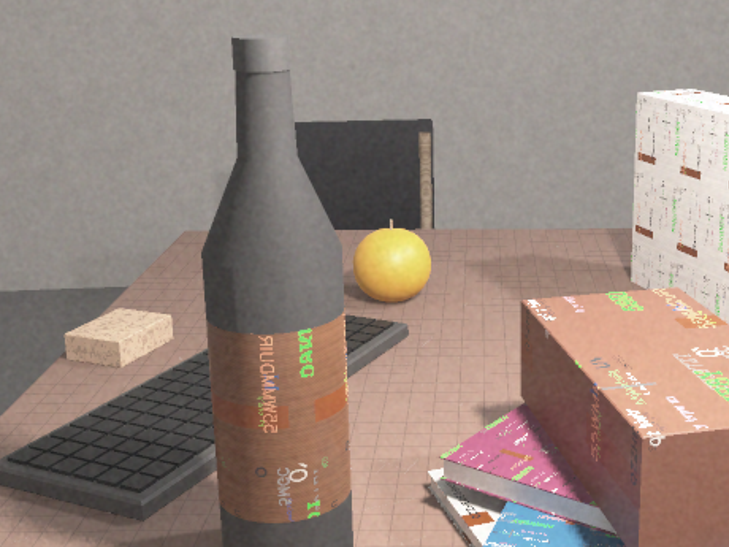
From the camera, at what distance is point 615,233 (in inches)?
52.11

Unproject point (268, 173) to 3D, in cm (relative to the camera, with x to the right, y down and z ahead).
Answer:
(-5.0, -5.2, 58.6)

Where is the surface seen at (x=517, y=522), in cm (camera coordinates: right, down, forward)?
(8.8, 14.4, 64.2)

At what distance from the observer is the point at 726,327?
0.686m

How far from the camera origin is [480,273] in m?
1.188

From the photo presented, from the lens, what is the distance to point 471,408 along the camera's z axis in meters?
0.854

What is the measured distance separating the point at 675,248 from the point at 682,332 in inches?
15.33

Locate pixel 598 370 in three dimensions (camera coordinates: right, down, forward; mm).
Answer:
(134, 56, 628)

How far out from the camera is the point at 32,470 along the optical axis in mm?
759

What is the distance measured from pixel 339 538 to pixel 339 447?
0.055 m

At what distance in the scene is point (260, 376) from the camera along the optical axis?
0.598 meters

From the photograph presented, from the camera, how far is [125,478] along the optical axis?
0.737 m

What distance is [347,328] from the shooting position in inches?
38.84

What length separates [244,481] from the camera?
621mm
